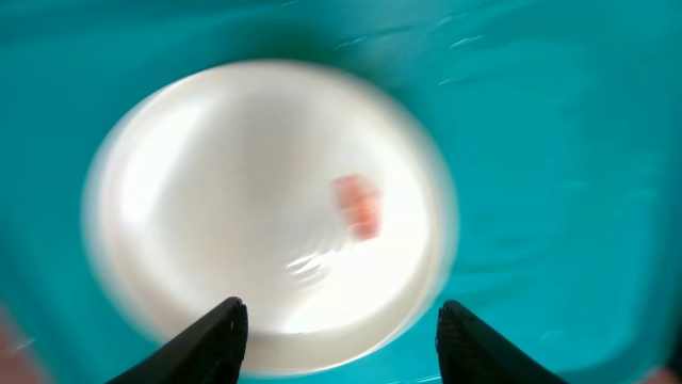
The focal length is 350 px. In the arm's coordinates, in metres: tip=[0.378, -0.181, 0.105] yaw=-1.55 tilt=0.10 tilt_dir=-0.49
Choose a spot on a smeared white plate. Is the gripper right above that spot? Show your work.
Smeared white plate: pixel (216, 222)
Going straight down, the gripper lands at: (332, 183)
Gap right in the image ≈ -0.068 m
Gap up in the image ≈ -0.024 m
Image right, in the arm's axes = (cos(yaw), sin(yaw)) = (cos(-1.55), sin(-1.55)) = (0.021, -1.000)
Image up, in the arm's axes = (-sin(yaw), cos(yaw)) = (1.000, 0.021)
Move = gap right × image right + gap up × image up = -0.068 × (0.021, -1.000) + (-0.024) × (1.000, 0.021) = (-0.025, 0.067) m
New position = tip + move = (0.378, -0.181) + (-0.025, 0.067) = (0.353, -0.114) m
Length of the move = √((-0.025)² + 0.067²) = 0.072 m
Lined up (within 0.02 m)? 0.072 ≥ 0.02, so no
